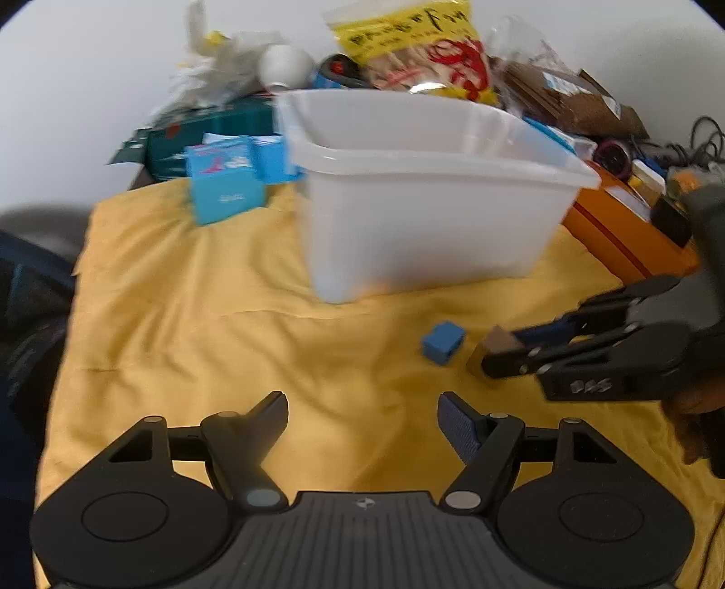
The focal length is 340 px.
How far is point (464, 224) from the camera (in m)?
0.24
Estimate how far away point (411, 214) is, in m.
0.22
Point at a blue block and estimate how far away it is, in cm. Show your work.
Location: (443, 341)
Opposite edges: (430, 331), (456, 352)
Span in pixels = √((456 − 430)² + (352 − 331)²) = 33 px
Actual span ≈ 2.5 cm
Depth = focal length × actual span / span in pixels = 340 × 2.5 / 33 = 25.8 cm
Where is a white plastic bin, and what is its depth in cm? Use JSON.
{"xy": [431, 226], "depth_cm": 23.8}
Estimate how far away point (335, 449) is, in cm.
19.3
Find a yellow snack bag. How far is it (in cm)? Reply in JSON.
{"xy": [417, 49], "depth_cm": 42.0}
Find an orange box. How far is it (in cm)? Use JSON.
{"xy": [625, 236], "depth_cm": 33.3}
